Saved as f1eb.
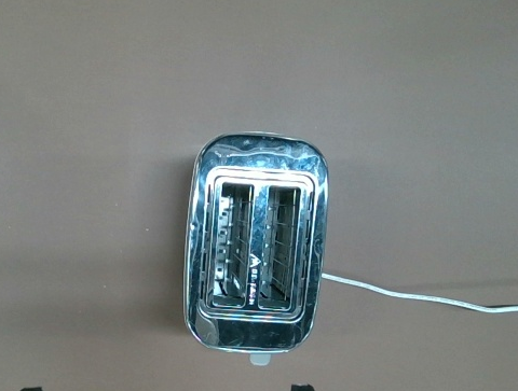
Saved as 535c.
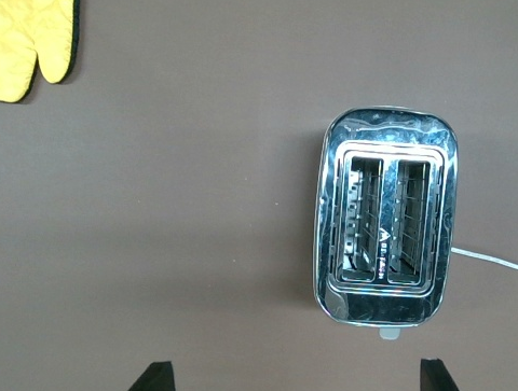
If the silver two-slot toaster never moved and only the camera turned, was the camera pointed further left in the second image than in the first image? yes
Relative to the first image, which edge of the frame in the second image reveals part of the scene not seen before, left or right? left
